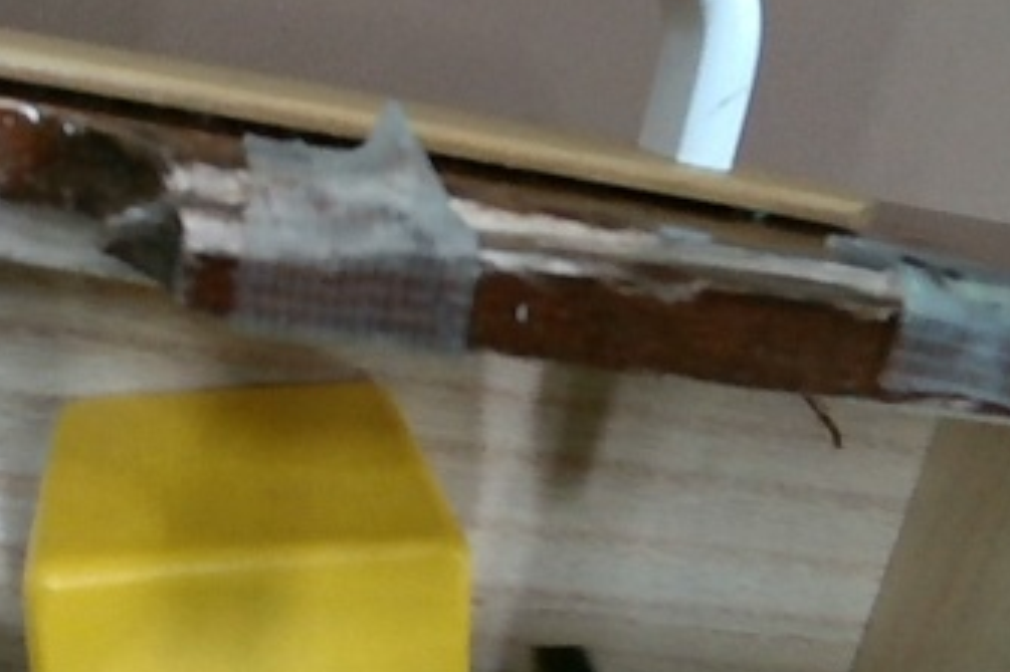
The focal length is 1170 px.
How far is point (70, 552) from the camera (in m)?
0.120
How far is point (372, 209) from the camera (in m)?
0.093
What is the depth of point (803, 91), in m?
0.295
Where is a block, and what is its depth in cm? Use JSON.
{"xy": [248, 574], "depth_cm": 12.1}
